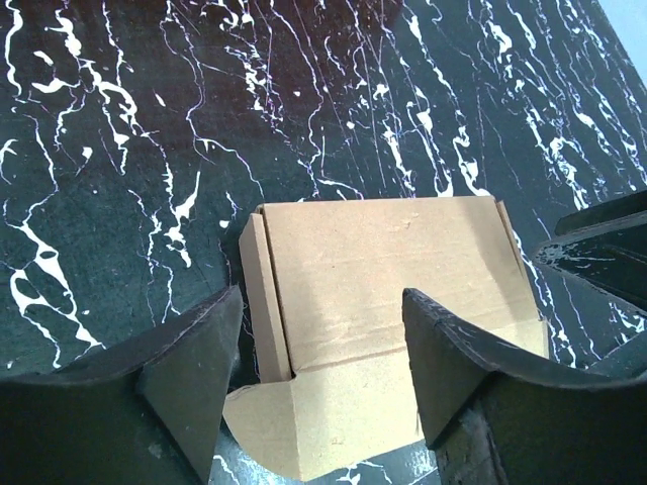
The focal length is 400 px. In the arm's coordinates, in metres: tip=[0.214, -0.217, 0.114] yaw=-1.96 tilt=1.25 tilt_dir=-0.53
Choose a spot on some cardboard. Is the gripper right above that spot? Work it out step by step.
Cardboard: at (329, 267)
Going straight down, the gripper lands at: (279, 319)
Error right in the image ≈ 0.026 m
Error up in the image ≈ 0.030 m
Image right, in the arm's axes = (cos(yaw), sin(yaw)) = (cos(-1.96), sin(-1.96)) = (-0.379, -0.925)
Image up, in the arm's axes = (-sin(yaw), cos(yaw)) = (0.925, -0.379)
Move = error right × image right + error up × image up = 0.026 × (-0.379, -0.925) + 0.030 × (0.925, -0.379) = (0.018, -0.035) m
Goal = tip + move = (0.214, -0.217) + (0.018, -0.035) = (0.232, -0.252) m
Distance to move = √(0.018² + (-0.035)²) = 0.039 m
Lined up (within 0.02 m)? 0.039 ≥ 0.02, so no
